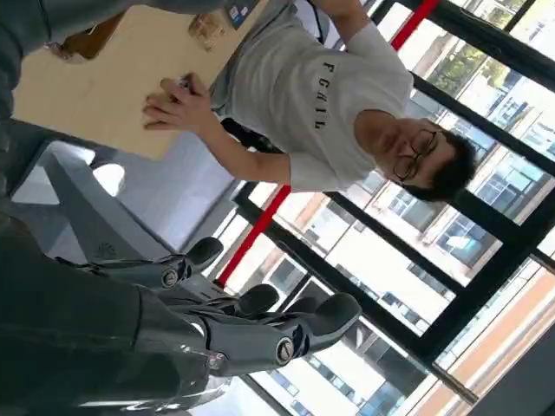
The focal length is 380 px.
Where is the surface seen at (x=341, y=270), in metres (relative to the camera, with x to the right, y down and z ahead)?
(0.611, 0.611, 3.669)

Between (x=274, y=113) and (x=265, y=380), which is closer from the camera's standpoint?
(x=274, y=113)

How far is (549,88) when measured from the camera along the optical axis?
119.49 inches

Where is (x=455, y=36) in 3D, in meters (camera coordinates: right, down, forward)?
(1.482, -1.430, 3.193)

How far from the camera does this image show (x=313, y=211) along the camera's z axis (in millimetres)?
3742

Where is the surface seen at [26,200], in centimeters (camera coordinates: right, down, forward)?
(-109.2, -3.2, 156.8)

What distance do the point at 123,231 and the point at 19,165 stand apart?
497 millimetres

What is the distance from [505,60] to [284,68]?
2787 mm

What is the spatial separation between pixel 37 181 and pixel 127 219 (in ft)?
1.33

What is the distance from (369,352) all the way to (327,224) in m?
1.35

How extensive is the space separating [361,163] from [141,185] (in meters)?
1.71

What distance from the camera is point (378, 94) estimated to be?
1054 millimetres

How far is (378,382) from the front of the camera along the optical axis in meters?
3.75

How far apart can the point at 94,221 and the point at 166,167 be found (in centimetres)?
107.7

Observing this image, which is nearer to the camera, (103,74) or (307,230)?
(103,74)

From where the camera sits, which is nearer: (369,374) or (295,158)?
(295,158)

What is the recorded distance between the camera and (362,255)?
142.18 inches

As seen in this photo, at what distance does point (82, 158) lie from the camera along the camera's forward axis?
170.0cm

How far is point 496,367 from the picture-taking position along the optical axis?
3.37 m

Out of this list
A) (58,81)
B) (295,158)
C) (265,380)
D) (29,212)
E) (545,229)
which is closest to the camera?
(58,81)

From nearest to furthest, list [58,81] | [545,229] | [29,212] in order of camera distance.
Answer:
[58,81] < [29,212] < [545,229]

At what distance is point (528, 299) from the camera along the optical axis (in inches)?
127.26

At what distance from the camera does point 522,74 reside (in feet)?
10.11
